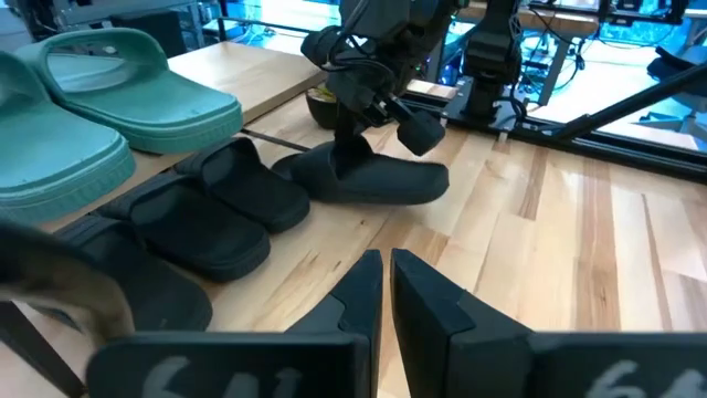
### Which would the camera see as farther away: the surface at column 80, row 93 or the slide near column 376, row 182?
The slide near column 376, row 182.

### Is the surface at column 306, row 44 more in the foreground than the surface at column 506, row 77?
Yes.

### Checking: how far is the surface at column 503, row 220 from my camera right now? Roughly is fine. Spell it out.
Forty-six centimetres.

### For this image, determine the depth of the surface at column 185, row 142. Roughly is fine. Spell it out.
Twenty-six centimetres.

